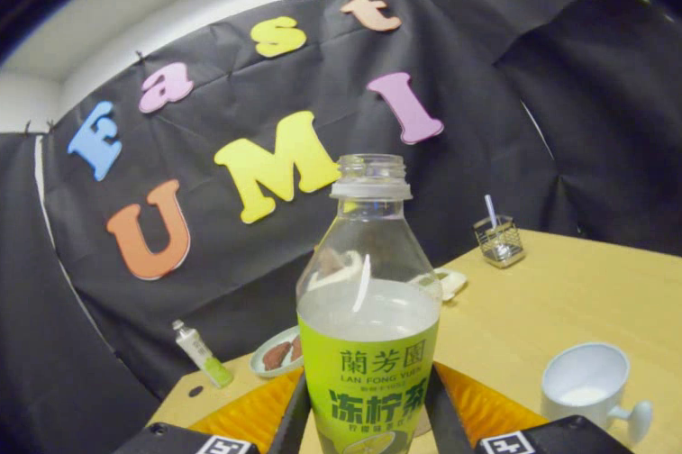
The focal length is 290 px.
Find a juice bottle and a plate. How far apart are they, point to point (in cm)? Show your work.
Juice bottle: pixel (367, 284), depth ≈ 10.3 cm
Plate: pixel (286, 335), depth ≈ 71.9 cm
Offset in the image plane ≈ 32.3 cm
Depth offset = 71.9 - 10.3 = 61.6 cm
Distance = sqrt(offset in the image plane^2 + depth offset^2) = sqrt(32.3^2 + 61.6^2) = 69.6 cm
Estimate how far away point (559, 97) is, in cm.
65.8
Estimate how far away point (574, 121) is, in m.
0.67
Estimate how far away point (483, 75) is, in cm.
80.8
